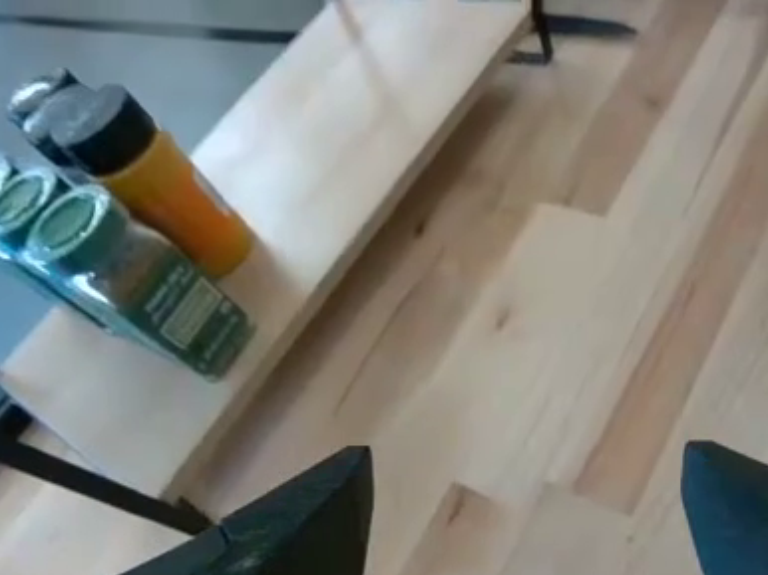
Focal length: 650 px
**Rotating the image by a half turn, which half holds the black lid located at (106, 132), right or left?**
right

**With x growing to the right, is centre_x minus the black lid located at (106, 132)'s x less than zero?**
no

